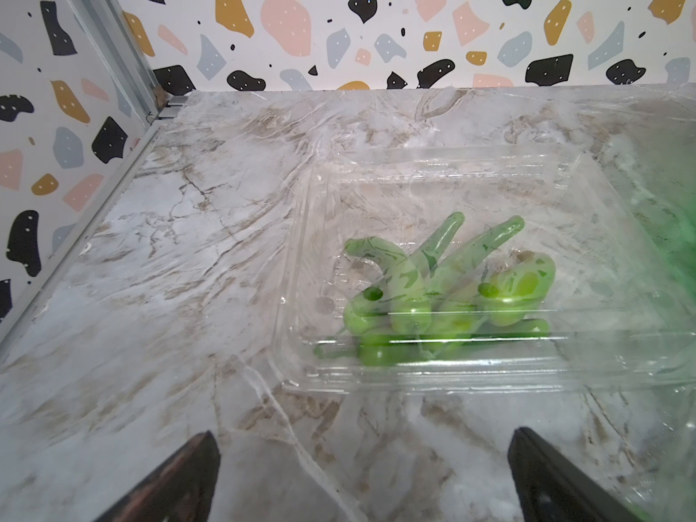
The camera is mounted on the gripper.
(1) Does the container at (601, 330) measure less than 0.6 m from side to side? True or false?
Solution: True.
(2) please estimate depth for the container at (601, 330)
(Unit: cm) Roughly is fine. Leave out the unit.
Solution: 18
